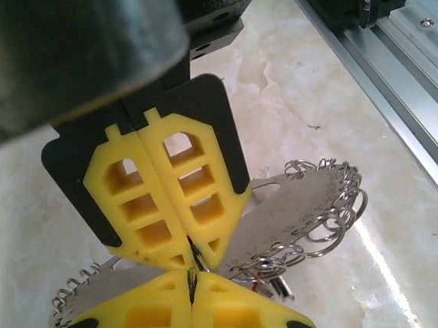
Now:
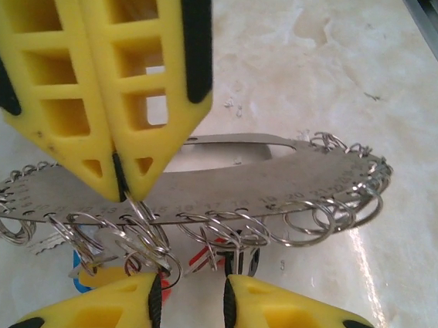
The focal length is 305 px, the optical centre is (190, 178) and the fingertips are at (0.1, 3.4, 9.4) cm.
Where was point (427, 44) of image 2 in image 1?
[348, 71]
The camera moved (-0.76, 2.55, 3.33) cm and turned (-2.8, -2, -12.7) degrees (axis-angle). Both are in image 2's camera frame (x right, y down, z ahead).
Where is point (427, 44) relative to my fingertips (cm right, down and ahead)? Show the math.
In image 1: (348, 71)
Lens distortion: small
Corrected for the turn = (348, 71) rotated by (2.8, 2, 12.7) degrees = (387, 92)
Disparity in y = 92 - 44 = 48 px
Pixels from centre = 92 - 178 = -86 px
Depth = (focal length * move down - pixels from centre * move ahead) / disparity = (305 * 2.55 - (-86) * 3.33) / 48 = (777.75 - (-286.38)) / 48 = 1064.13 / 48 = 22.2 cm
Right of the camera ~ 17.5 cm
Down from the camera ~ -9.9 cm
From the fingertips = (right, down, depth) - fingertips = (17.5, -9.9, 22.2) - (0.1, 3.4, 9.4) = (17.4, -13.3, 12.8) cm
Between the fingers? no
